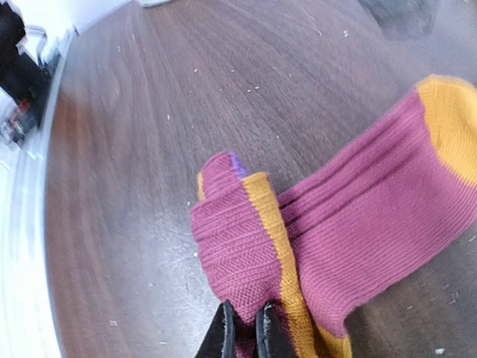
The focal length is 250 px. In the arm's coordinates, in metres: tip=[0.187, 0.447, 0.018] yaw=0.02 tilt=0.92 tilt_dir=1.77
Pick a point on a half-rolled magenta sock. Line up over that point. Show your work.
Half-rolled magenta sock: pixel (393, 199)
Where the gripper would land: (246, 312)
Error right in the image ~ 0.070 m
Error up in the image ~ 0.044 m
Image right, in the arm's axes = (cos(yaw), sin(yaw)) = (cos(0.02), sin(0.02)) = (1.000, 0.020)
Image up, in the arm's axes = (-sin(yaw), cos(yaw)) = (-0.020, 1.000)
Move = error right * image right + error up * image up = 0.070 * (1.000, 0.020) + 0.044 * (-0.020, 1.000) = (0.069, 0.045) m
Target = tip + move = (0.187, 0.447) + (0.069, 0.045) = (0.256, 0.492) m
Distance to move = sqrt(0.069**2 + 0.045**2) = 0.082 m
Lined up to begin with (within 0.02 m)? 0.082 >= 0.02, so no
